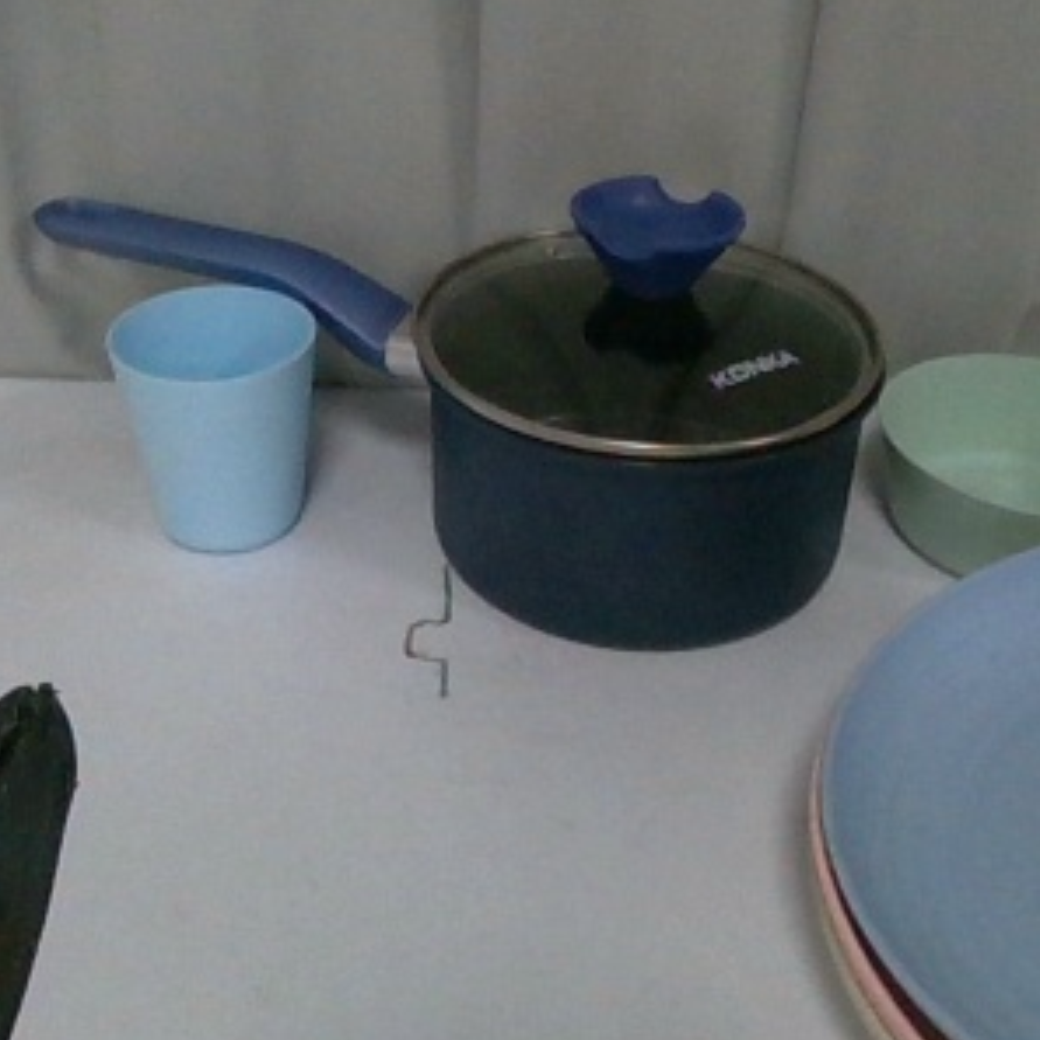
Physically, the light blue cup is about 10.3cm in length.
The real width of the light blue cup is roughly 6.5cm.
Weighing the light blue plate against the light blue cup for camera distance, the nearer is the light blue plate.
